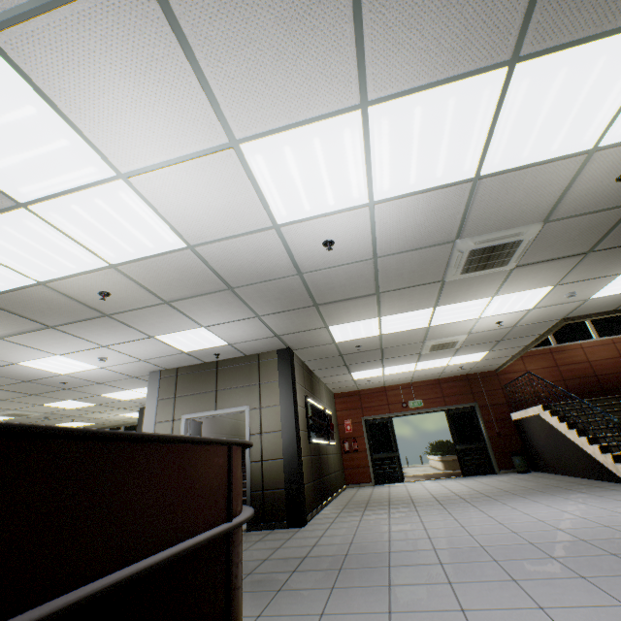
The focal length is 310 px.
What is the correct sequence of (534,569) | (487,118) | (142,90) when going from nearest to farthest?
(142,90), (487,118), (534,569)

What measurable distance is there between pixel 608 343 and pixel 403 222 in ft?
40.1

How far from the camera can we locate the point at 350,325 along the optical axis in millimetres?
6012

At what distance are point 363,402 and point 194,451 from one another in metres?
11.1

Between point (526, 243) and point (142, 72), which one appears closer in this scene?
point (142, 72)

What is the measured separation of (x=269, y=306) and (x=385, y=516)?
13.9 feet

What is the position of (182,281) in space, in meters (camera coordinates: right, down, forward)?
(-1.66, -0.37, 4.05)

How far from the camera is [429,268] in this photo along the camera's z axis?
4371 millimetres

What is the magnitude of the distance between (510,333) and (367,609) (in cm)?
703

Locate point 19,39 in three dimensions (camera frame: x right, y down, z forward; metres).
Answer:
(-1.60, -1.50, 1.71)

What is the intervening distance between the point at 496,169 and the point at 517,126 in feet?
1.37

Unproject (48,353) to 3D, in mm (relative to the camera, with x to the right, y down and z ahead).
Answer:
(-4861, 800, 5750)

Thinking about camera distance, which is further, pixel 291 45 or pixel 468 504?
pixel 468 504

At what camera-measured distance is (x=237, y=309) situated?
16.1 ft

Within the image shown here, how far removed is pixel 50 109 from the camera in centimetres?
205

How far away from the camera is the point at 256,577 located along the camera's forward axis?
322cm

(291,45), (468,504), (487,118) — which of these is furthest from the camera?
(468,504)

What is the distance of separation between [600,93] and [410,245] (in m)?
1.96

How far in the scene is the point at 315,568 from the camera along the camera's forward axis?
10.9 ft

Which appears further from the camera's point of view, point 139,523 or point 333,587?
point 333,587

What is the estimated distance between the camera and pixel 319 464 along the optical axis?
7.63 m

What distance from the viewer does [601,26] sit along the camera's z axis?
6.37ft

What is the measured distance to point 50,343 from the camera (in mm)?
5375
